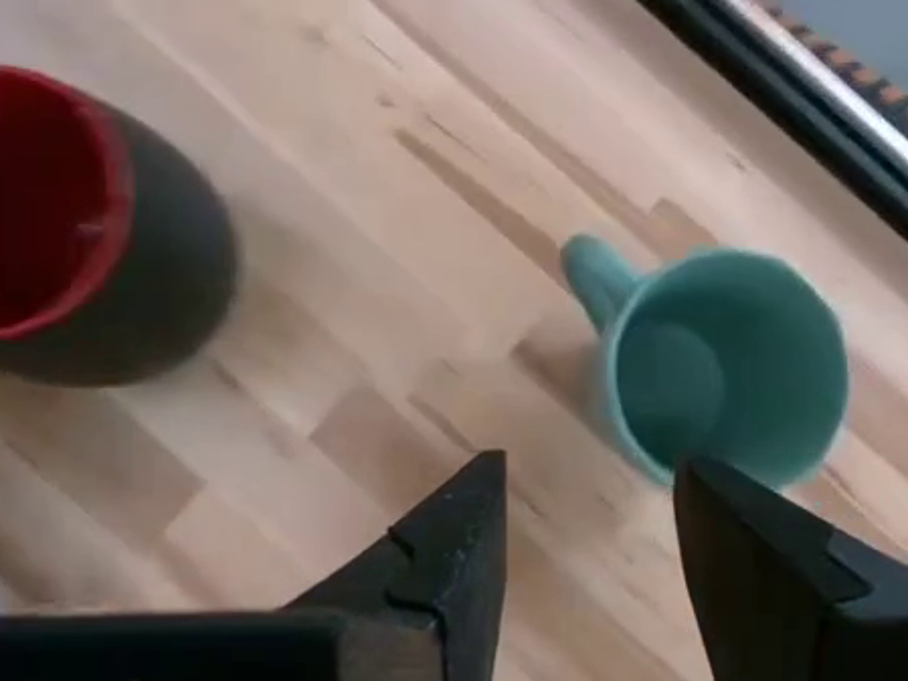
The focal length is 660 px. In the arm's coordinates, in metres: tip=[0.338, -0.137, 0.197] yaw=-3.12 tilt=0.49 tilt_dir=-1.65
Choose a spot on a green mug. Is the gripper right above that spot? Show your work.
Green mug: pixel (722, 354)
Spot straight below the gripper: (536, 460)
Offset right in the image ~ 0.085 m
Offset up in the image ~ 0.050 m
Image right, in the arm's axes = (cos(yaw), sin(yaw)) = (cos(-3.12), sin(-3.12)) = (-1.000, -0.022)
Image up, in the arm's axes = (-sin(yaw), cos(yaw)) = (0.022, -1.000)
Move = offset right * image right + offset up * image up = 0.085 * (-1.000, -0.022) + 0.050 * (0.022, -1.000) = (-0.084, -0.052) m
Goal = tip + move = (0.338, -0.137) + (-0.084, -0.052) = (0.254, -0.189) m
Length of the move = sqrt((-0.084)**2 + (-0.052)**2) = 0.099 m
Lined up (within 0.02 m)? 0.099 >= 0.02, so no
